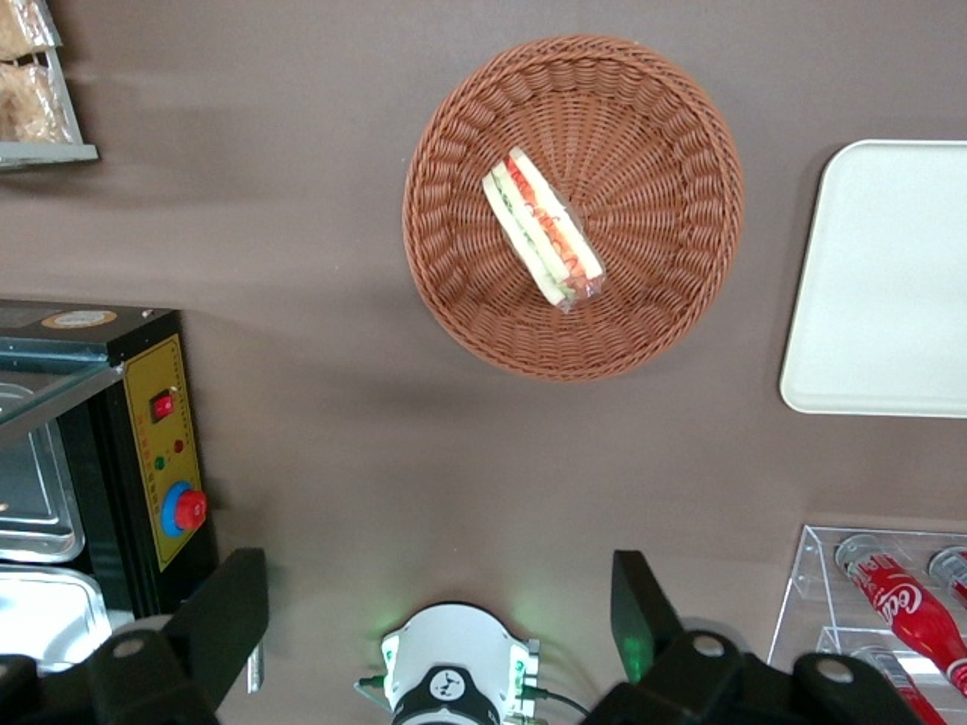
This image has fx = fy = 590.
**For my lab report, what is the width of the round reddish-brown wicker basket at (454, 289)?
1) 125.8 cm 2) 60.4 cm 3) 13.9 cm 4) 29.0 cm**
4)

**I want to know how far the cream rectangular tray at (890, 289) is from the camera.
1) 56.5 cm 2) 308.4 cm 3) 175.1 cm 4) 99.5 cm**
1)

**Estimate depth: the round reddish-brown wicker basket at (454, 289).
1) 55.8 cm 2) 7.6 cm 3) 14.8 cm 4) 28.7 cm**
1)

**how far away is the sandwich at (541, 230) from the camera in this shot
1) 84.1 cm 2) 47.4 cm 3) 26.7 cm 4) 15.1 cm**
2)

